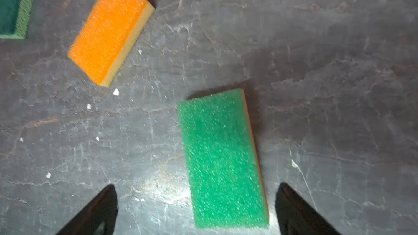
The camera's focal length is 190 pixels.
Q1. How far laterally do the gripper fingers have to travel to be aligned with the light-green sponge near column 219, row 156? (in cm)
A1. 2.6 centimeters to the right

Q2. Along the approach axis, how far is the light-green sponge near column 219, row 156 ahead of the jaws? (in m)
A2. around 0.071 meters

